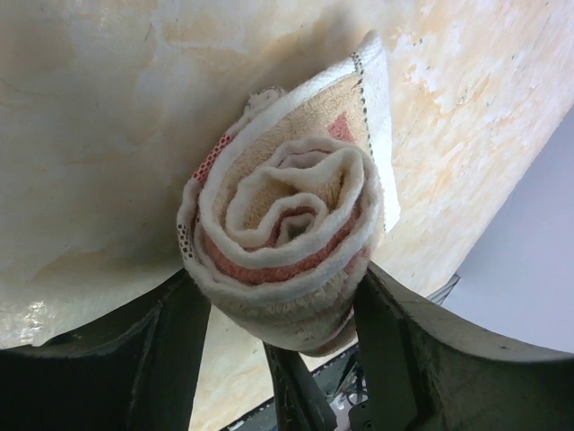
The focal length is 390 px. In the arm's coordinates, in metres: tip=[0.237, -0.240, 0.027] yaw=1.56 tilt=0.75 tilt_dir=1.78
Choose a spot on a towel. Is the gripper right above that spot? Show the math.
Towel: at (290, 211)
Spot straight below the gripper: (279, 265)
Gap right in the image ≈ -0.009 m, ignoring height (the point only appears right of the landing spot because of the viewpoint)
Gap up in the image ≈ 0.043 m
Image right, in the arm's axes = (cos(yaw), sin(yaw)) = (cos(1.56), sin(1.56)) = (0.011, 1.000)
Image up, in the arm's axes = (-sin(yaw), cos(yaw)) = (-1.000, 0.011)
Move = gap right × image right + gap up × image up = -0.009 × (0.011, 1.000) + 0.043 × (-1.000, 0.011) = (-0.043, -0.009) m
New position = tip + move = (0.237, -0.240) + (-0.043, -0.009) = (0.194, -0.249) m
Distance to move = √((-0.043)² + (-0.009)²) = 0.044 m
Lined up (within 0.02 m)? 0.044 ≥ 0.02, so no
